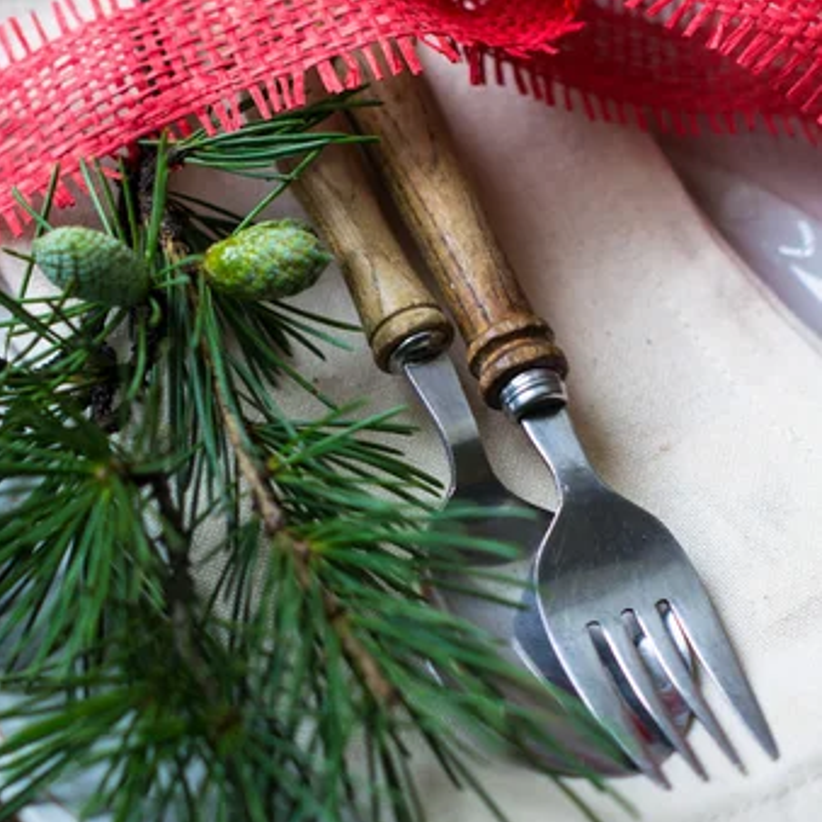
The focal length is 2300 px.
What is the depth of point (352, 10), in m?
0.452
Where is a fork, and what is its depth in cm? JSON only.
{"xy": [595, 529], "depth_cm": 42.9}
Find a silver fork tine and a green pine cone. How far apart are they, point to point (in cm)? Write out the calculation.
Silver fork tine: at (685, 680), depth ≈ 41.5 cm
Green pine cone: at (267, 263), depth ≈ 40.9 cm
Gap across the image ≈ 10.6 cm
Depth gap = 41.5 − 40.9 = 0.6 cm
Straight-line distance = √(gap across the image² + depth gap²) = √(10.6² + 0.6²) = 10.6 cm
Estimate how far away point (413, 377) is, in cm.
44.4
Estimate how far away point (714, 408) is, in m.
0.455
